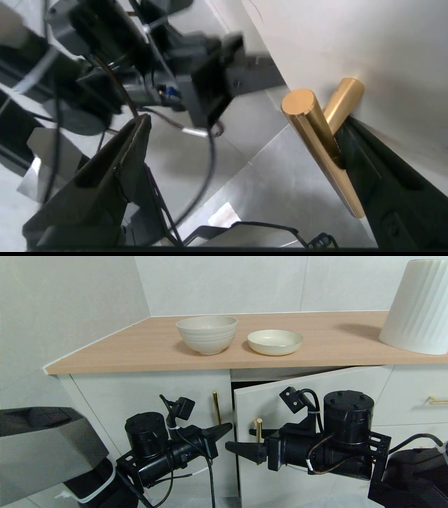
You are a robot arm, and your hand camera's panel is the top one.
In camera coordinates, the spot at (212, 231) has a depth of 0.708 meters.
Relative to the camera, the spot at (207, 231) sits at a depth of 0.712 meters.
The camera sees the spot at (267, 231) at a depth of 0.629 meters.
